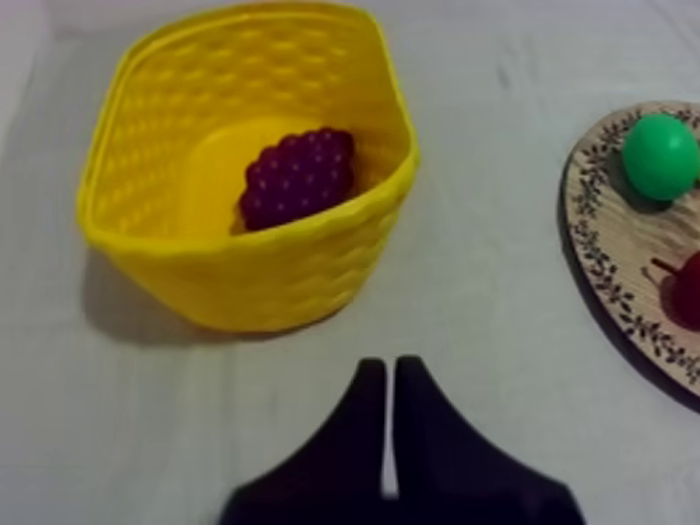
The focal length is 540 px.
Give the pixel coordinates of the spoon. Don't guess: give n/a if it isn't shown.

n/a

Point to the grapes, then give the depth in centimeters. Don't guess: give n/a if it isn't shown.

(296,176), 35.3 cm

